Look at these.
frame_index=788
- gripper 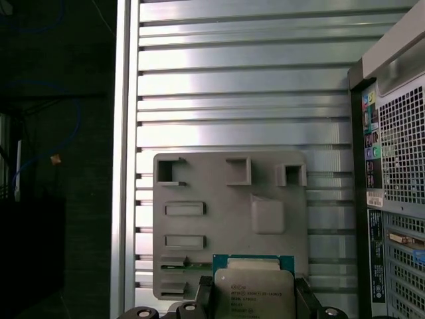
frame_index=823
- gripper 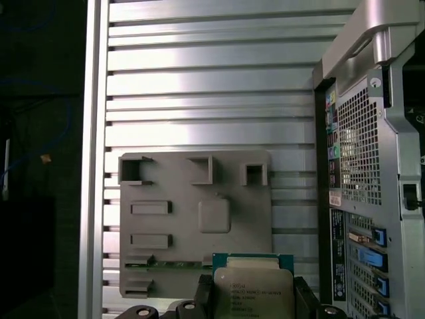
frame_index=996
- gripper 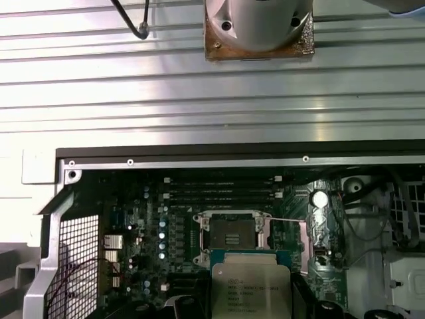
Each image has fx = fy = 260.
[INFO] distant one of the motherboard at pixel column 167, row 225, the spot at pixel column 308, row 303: the motherboard at pixel column 167, row 225
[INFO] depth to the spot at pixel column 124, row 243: 0.339 meters
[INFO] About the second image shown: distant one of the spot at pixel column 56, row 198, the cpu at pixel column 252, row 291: the spot at pixel column 56, row 198
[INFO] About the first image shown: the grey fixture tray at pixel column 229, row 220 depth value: 0.368 meters
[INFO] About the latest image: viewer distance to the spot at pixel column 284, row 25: 0.338 meters
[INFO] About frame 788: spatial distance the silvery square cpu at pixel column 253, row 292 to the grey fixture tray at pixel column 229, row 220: 0.244 meters
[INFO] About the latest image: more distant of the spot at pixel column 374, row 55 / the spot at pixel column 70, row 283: the spot at pixel column 374, row 55
